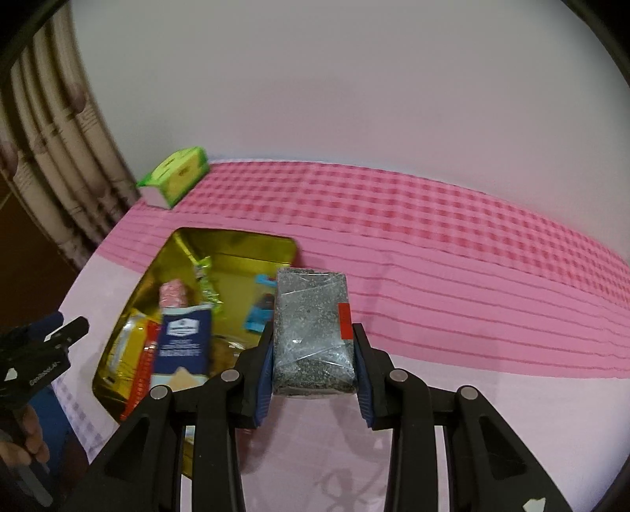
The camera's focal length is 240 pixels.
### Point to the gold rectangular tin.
236,244

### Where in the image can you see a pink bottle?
This image doesn't seem to have a pink bottle in it.

